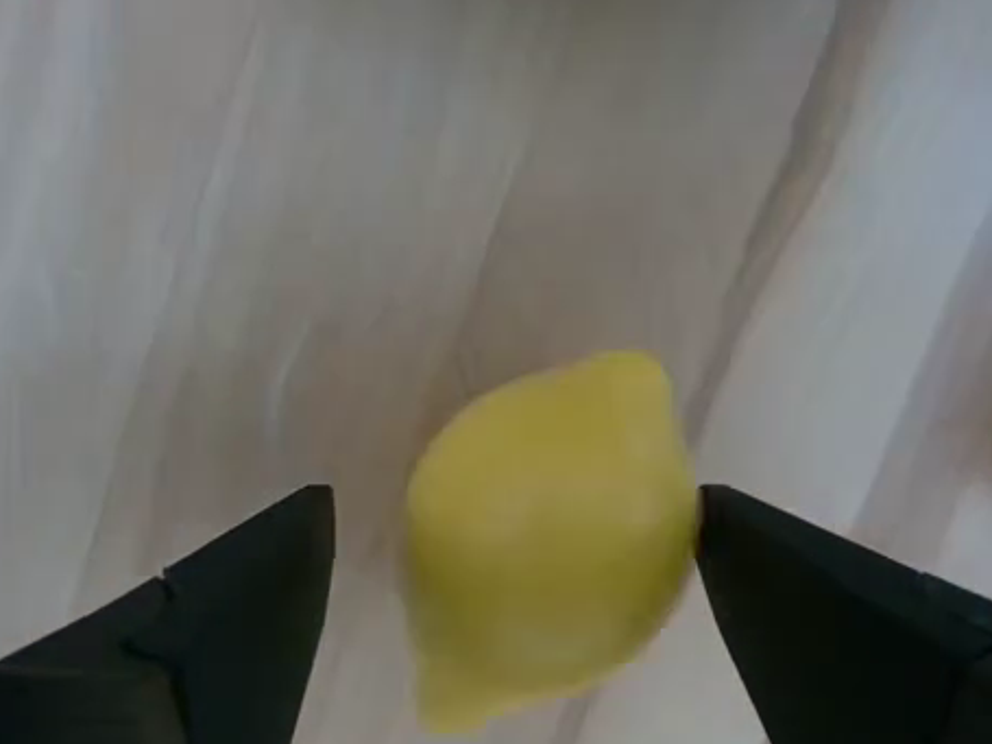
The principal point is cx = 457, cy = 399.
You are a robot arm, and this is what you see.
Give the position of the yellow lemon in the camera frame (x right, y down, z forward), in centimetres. (1.3, 1.8, 9.7)
